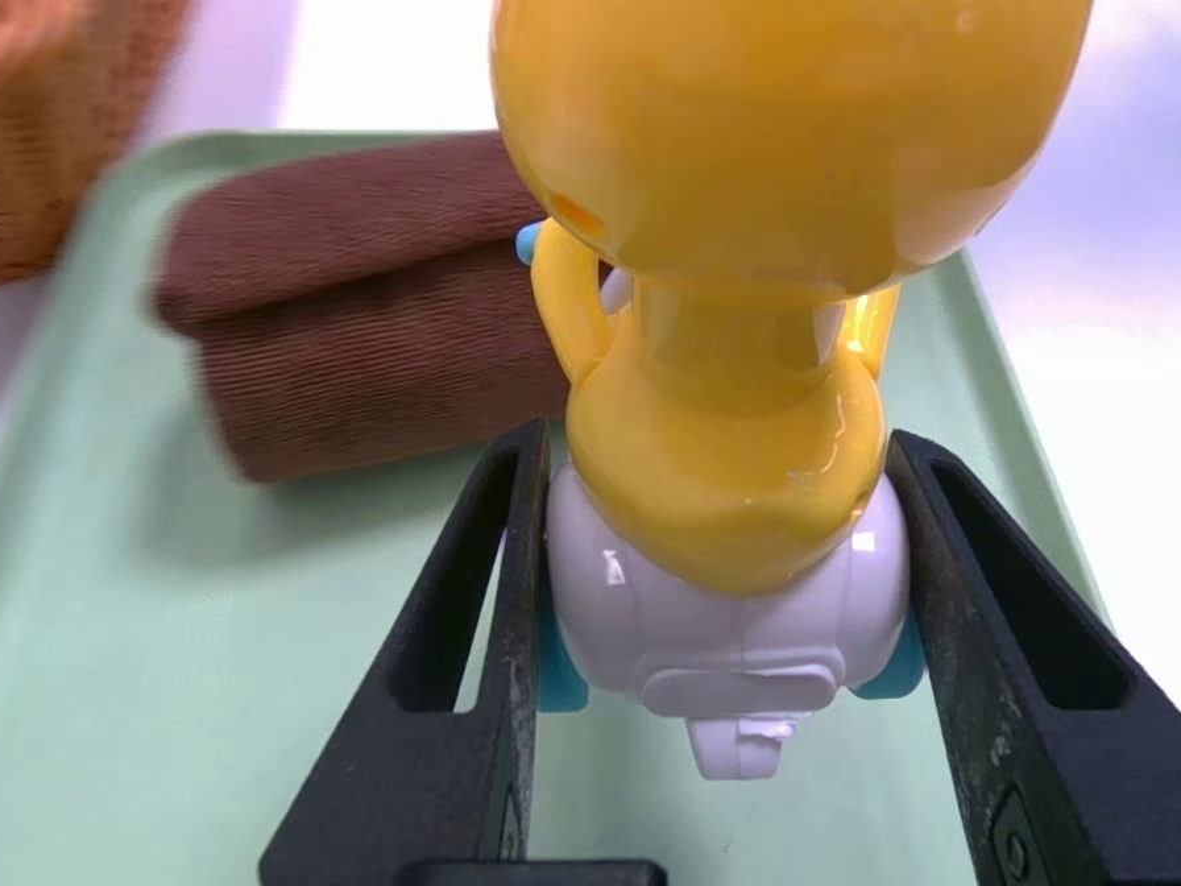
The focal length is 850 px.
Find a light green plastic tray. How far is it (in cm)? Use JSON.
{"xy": [166, 604], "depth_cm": 20.2}
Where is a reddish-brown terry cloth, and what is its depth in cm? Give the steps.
Pixel: (343, 285)
Edge pixels: (330, 156), (385, 462)
Size in the image = √((385 − 330)² + (462 − 156)²) = 311 px
Real size ≈ 6.9 cm
Depth = focal length × real size ÷ size in the image = 850 × 6.9 ÷ 311 = 18.9 cm
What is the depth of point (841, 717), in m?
0.196
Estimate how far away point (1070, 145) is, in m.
0.322
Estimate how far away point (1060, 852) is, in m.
0.077
